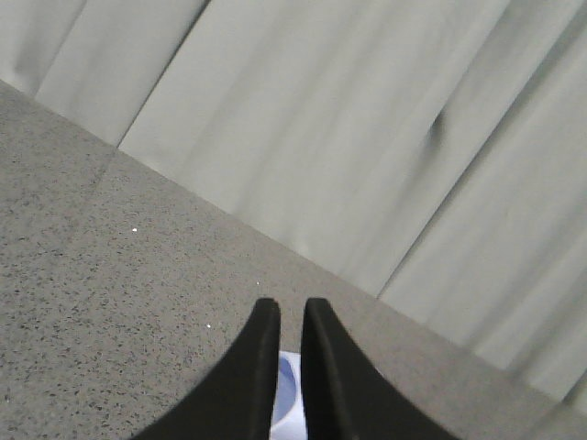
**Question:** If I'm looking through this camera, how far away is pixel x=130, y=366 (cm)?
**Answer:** It's roughly 29cm from the lens.

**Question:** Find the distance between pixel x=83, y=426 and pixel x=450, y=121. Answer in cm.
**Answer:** My estimate is 57cm.

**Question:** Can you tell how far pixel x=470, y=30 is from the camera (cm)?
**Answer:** It's about 60cm away.

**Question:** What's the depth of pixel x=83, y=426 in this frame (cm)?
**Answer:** Close to 24cm.

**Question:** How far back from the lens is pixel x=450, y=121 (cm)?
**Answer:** 64cm or so.

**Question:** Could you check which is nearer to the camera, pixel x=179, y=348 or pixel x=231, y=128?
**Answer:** The closer one is pixel x=179, y=348.

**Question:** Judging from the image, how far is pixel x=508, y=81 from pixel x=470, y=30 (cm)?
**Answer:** About 9cm.

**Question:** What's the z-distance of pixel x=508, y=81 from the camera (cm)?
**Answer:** Maybe 62cm.

